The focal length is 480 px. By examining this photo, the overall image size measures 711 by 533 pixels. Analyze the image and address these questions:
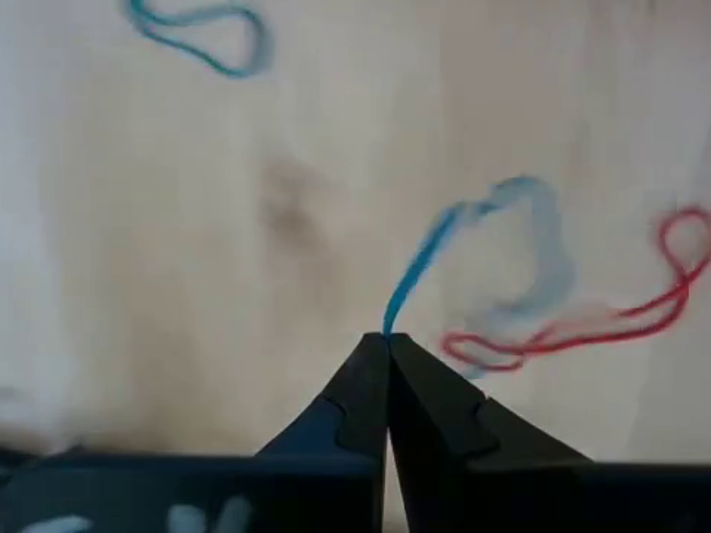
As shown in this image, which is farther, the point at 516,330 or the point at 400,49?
the point at 516,330

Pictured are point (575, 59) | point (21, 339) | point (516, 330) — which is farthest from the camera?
point (21, 339)

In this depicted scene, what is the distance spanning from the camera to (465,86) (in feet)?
0.66

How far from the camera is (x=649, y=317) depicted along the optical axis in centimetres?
21.3

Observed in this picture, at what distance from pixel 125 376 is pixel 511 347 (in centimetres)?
23.3

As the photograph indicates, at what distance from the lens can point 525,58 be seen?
0.19 m

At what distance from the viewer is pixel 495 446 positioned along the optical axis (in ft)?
0.20

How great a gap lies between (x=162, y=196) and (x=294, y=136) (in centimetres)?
8.2

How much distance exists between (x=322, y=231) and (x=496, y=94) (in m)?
0.10

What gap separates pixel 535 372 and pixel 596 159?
0.10 m

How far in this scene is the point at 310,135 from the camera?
0.22m

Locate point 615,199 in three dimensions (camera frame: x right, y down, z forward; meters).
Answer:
(0.106, -0.027, 0.202)

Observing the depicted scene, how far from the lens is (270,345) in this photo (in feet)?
0.86

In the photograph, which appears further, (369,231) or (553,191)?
(369,231)

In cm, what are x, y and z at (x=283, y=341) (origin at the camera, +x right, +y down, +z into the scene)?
(-4.0, 4.1, 26.0)

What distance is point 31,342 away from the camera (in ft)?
1.01

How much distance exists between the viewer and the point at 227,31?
0.705ft
